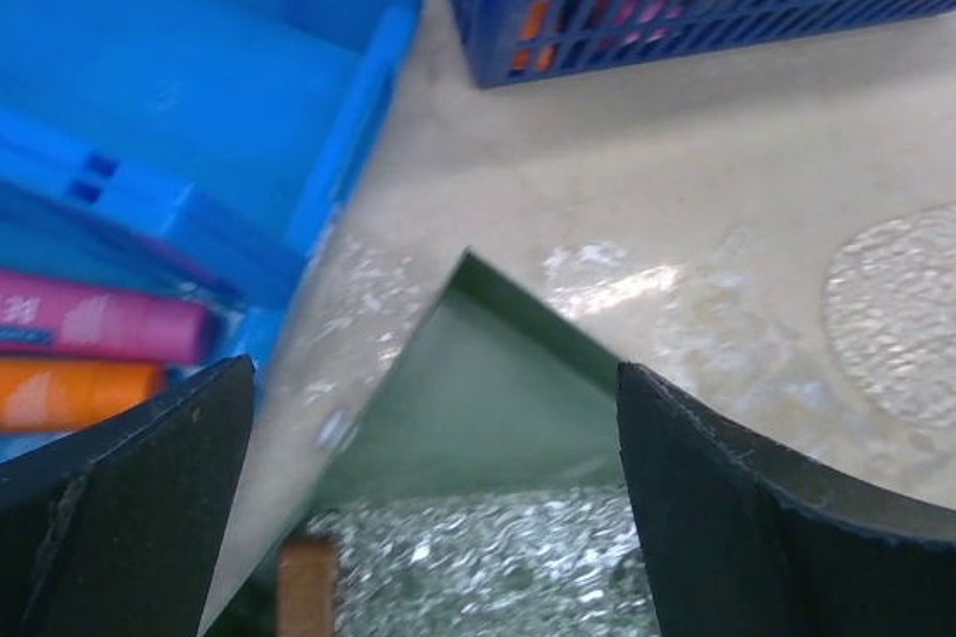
In the left-right direction, the pink toothpaste near (45,318) is displaced from the claw by 7 in left.
Relative to my fingers, the blue divided bin near (164,52) is on my left.
With respect to the gripper tips, the lateral displacement of the orange toothpaste near (28,394) is 7 in left.
Along where the gripper points, the separation between its tips and the pink toothpaste near (45,318) is 4 in.
